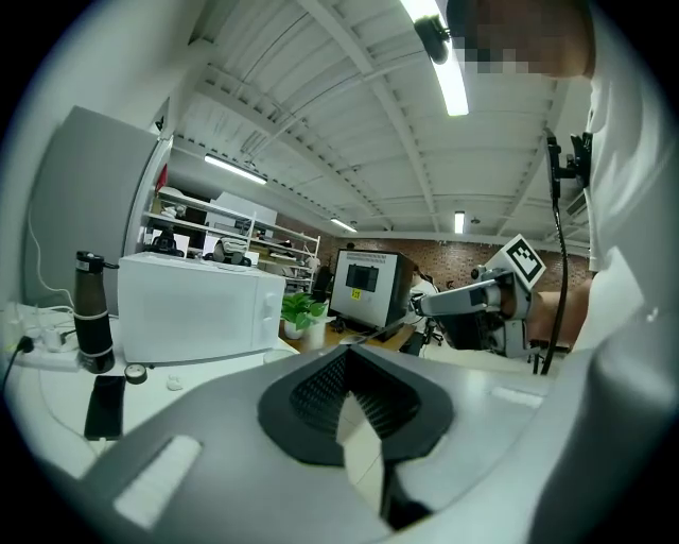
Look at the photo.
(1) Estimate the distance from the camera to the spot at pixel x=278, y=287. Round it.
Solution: Around 49 centimetres
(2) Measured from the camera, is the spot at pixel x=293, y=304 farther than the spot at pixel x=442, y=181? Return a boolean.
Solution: False
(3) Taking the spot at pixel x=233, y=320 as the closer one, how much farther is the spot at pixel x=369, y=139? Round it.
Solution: Around 151 centimetres
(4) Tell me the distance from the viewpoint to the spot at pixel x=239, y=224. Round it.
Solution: Around 382 centimetres
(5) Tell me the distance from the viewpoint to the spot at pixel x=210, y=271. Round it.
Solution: Around 33 centimetres
